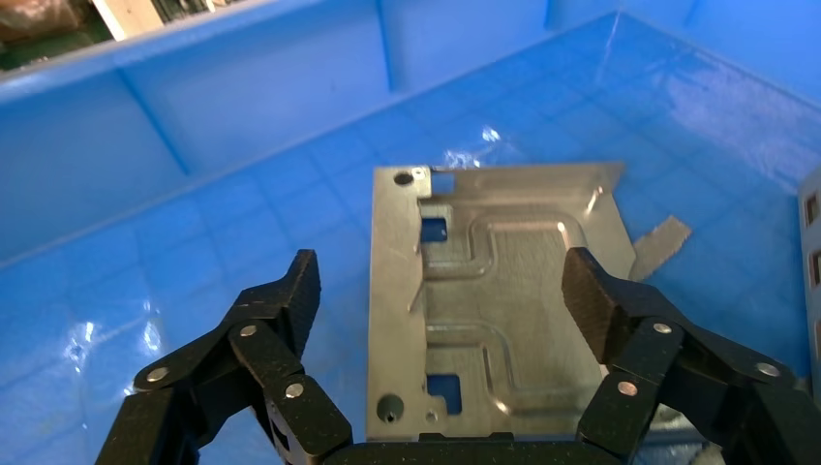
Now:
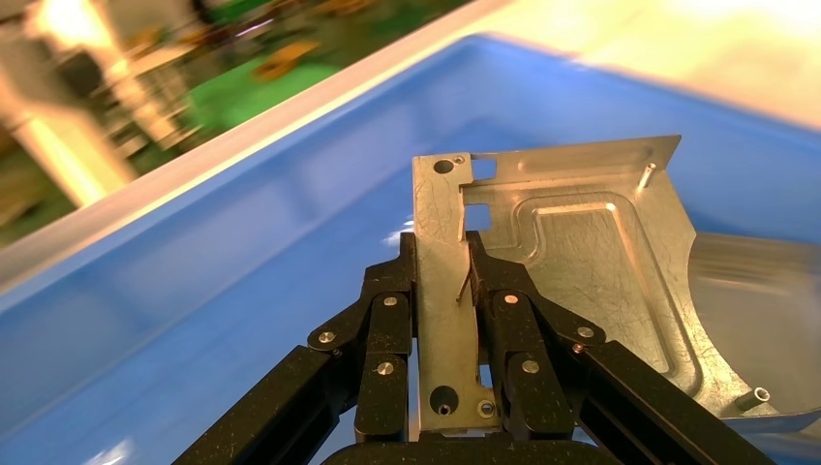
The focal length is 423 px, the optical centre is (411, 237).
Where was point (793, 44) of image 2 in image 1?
out of view
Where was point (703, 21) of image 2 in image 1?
out of view
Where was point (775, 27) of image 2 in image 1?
out of view
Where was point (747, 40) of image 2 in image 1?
out of view
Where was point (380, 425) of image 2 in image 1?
on the gripper
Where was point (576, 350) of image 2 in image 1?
on the gripper
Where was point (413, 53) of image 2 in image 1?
out of view
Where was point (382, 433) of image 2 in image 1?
on the gripper
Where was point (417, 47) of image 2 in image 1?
out of view
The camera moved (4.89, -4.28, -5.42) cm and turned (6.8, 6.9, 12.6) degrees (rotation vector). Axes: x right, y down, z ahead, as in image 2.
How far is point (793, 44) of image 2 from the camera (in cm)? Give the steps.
Match in image 1: out of view, so can't triangulate
Depth by eye ~ 39.5 cm
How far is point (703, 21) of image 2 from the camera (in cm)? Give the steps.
Match in image 1: out of view, so can't triangulate
Depth by eye ~ 43.6 cm
